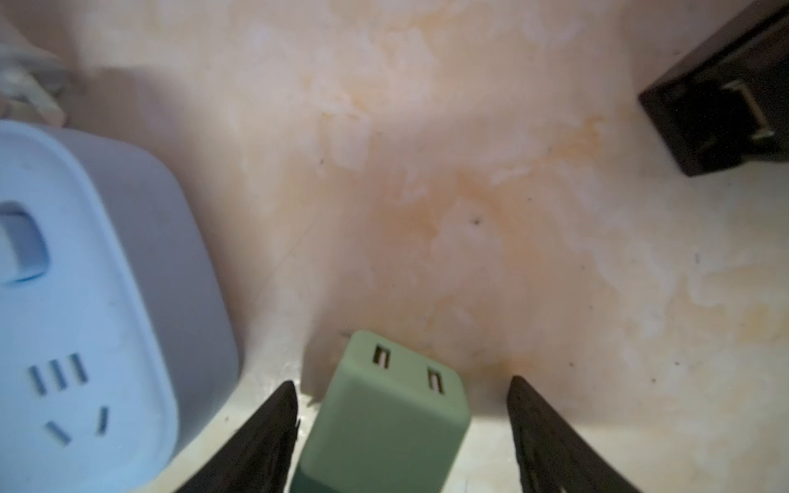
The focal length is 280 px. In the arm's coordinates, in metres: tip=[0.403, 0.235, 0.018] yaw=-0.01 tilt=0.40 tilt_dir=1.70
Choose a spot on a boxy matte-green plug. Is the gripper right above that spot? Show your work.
Boxy matte-green plug: pixel (384, 426)
Spot straight below the gripper: (396, 398)
Offset right in the picture ~ -0.002 m
Offset up in the picture ~ 0.007 m (as if seen from straight overhead; perspective puts the point's pixel below the landing spot)
Picture right, in the arm's axes = (cos(yaw), sin(yaw)) = (cos(-0.01), sin(-0.01)) = (1.000, -0.010)
Picture up, in the arm's axes = (-sin(yaw), cos(yaw)) = (0.010, 1.000)
Move = offset right * picture right + offset up * picture up = -0.002 * (1.000, -0.010) + 0.007 * (0.010, 1.000) = (-0.002, 0.007) m
New position = tip + move = (0.403, 0.235) + (-0.002, 0.007) = (0.401, 0.242) m
Length of the move = sqrt((-0.002)**2 + 0.007**2) = 0.007 m
Lined up (within 0.02 m)? 0.007 < 0.02, so yes
